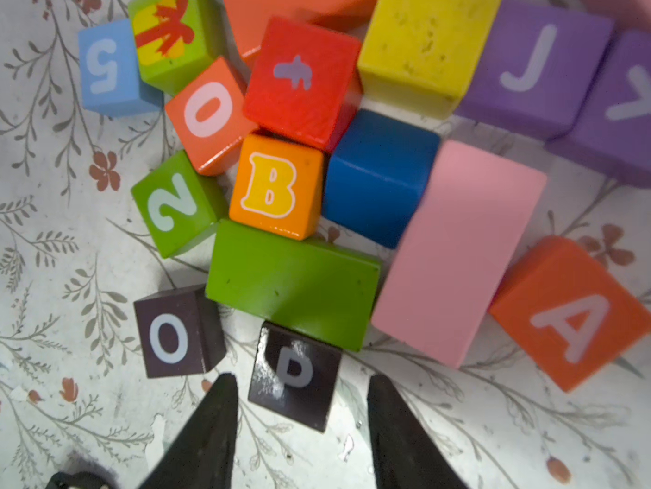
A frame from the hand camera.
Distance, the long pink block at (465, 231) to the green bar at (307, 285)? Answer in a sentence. As the crow flies, the long pink block at (465, 231) to the green bar at (307, 285) is 52 mm.
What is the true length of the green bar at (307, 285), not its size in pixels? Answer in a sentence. The span of the green bar at (307, 285) along its longest direction is 60 mm.
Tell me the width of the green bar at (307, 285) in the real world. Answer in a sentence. Side to side, the width of the green bar at (307, 285) is about 29 mm.
